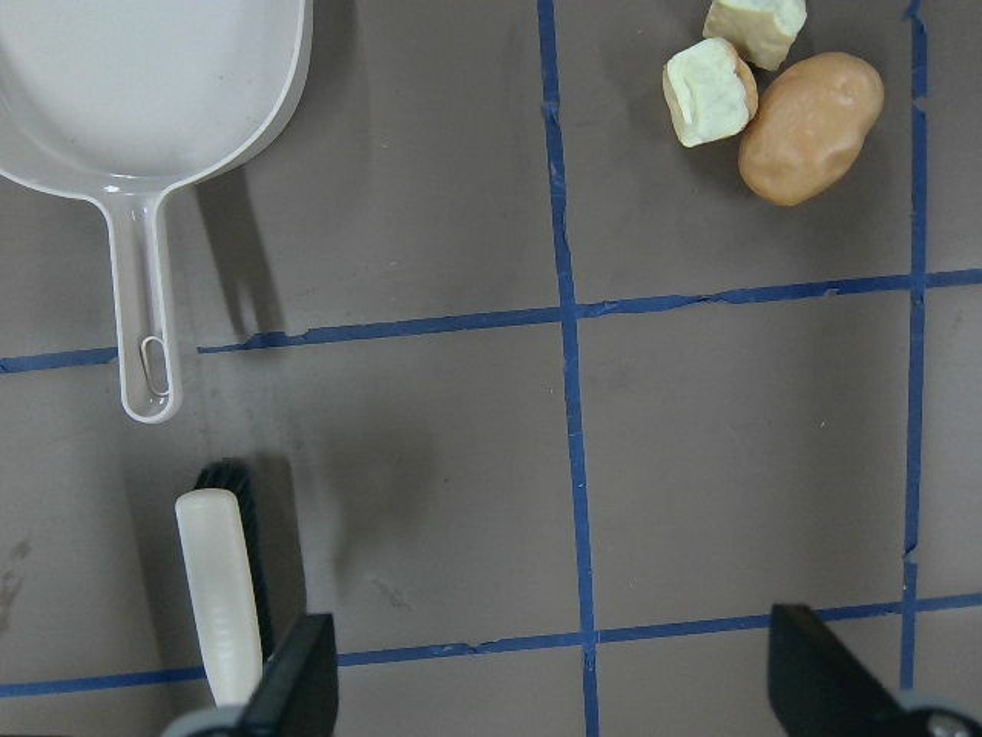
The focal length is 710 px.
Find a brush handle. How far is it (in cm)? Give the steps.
Pixel: (209, 522)
Endpoints: (193, 601), (251, 590)
Apparent span = sqrt((251 - 193)^2 + (601 - 590)^2) = 59 px
Real span: about 3.7 cm
Depth = focal length * real span / apparent span = 710 * 3.7 / 59 = 44.5 cm
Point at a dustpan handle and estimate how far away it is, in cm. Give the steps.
Pixel: (134, 215)
Endpoints: (132, 196), (151, 422)
Apparent span = sqrt((151 - 132)^2 + (422 - 196)^2) = 227 px
Real span: about 13.2 cm
Depth = focal length * real span / apparent span = 710 * 13.2 / 227 = 41.3 cm
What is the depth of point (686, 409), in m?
0.49
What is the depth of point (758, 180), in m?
0.43
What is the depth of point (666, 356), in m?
0.49
